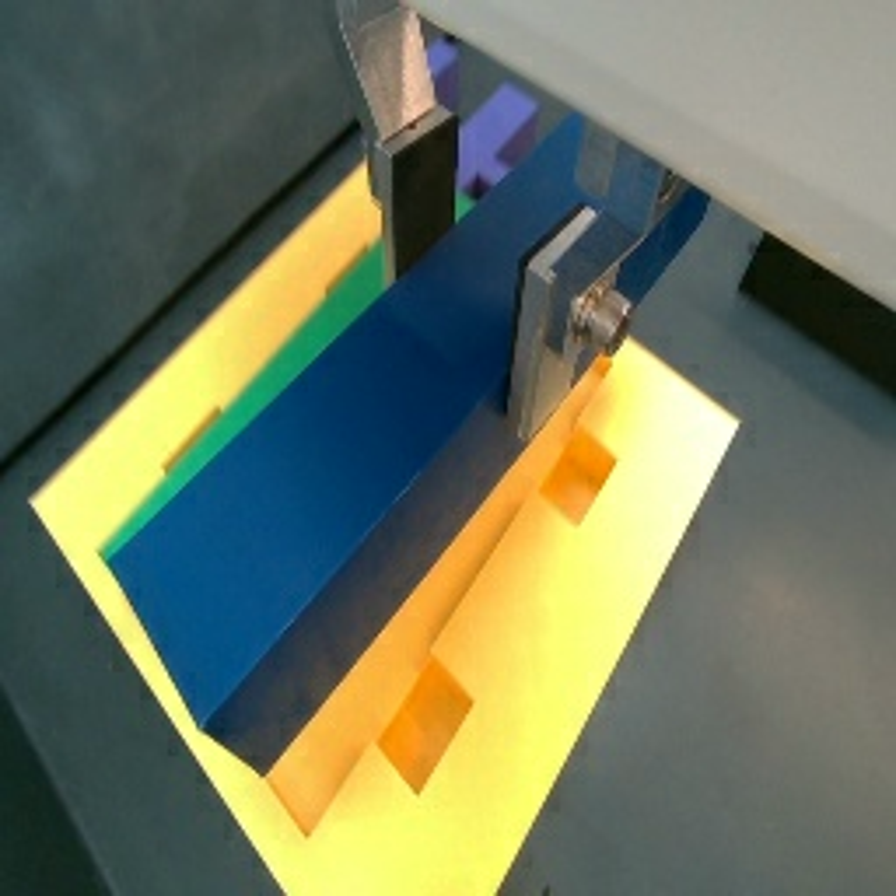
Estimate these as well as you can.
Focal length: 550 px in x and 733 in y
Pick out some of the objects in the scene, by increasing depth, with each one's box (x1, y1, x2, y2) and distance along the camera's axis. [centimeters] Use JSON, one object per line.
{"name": "yellow board with slots", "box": [32, 172, 735, 896], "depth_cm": 22.7}
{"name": "green block", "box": [102, 245, 385, 560], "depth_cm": 25.3}
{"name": "purple block", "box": [458, 84, 539, 200], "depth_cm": 36.6}
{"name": "purple block", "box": [427, 38, 458, 112], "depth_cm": 39.9}

